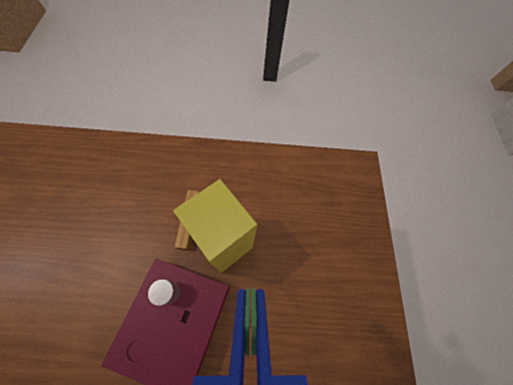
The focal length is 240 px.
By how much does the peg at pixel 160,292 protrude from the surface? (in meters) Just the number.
0.05

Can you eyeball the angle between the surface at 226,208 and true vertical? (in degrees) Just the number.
90

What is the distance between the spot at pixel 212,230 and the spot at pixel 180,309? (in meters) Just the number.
0.17

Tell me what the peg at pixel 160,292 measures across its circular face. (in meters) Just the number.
0.03

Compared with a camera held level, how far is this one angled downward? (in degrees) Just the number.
67

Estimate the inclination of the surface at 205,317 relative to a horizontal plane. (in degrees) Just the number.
0

